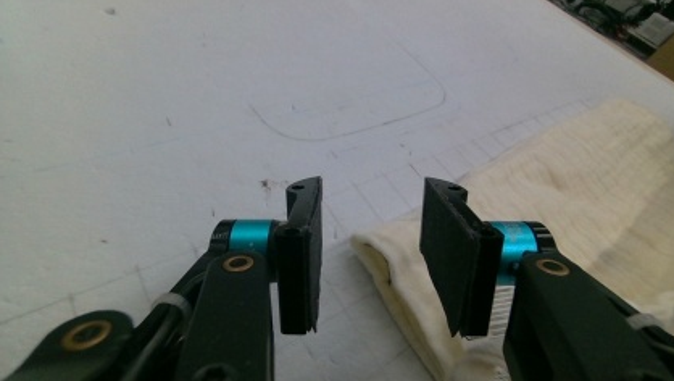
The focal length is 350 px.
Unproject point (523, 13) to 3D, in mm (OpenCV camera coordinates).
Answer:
(225, -214, 419)

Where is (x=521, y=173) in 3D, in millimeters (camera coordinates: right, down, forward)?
(114, -10, 214)

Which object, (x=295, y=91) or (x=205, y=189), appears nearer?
(x=205, y=189)

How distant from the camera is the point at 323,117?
7.92 inches

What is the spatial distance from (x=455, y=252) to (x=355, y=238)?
0.073 meters

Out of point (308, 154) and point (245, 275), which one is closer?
point (245, 275)

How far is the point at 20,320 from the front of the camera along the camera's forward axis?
0.106m

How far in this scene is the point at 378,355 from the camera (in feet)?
0.417

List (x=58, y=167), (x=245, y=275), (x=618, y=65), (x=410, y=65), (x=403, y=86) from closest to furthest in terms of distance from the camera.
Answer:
(x=245, y=275) < (x=58, y=167) < (x=403, y=86) < (x=410, y=65) < (x=618, y=65)

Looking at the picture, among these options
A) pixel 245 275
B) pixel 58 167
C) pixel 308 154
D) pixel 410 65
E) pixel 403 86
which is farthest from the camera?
pixel 410 65

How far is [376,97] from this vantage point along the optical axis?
22.7 centimetres

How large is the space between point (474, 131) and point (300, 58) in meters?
0.126

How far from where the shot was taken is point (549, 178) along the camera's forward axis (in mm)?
221

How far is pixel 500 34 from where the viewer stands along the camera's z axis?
0.354m

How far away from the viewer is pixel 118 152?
5.95 inches

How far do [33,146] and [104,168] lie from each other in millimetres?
29

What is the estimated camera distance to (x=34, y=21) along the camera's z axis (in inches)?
7.40

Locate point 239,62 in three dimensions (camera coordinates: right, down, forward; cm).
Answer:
(-5.9, -7.8, 21.2)

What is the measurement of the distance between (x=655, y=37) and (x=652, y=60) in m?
0.307

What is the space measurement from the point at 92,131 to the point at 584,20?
3.637 m

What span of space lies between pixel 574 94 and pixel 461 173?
197mm

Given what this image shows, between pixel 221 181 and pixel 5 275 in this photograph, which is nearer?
pixel 5 275

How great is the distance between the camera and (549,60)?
0.346m
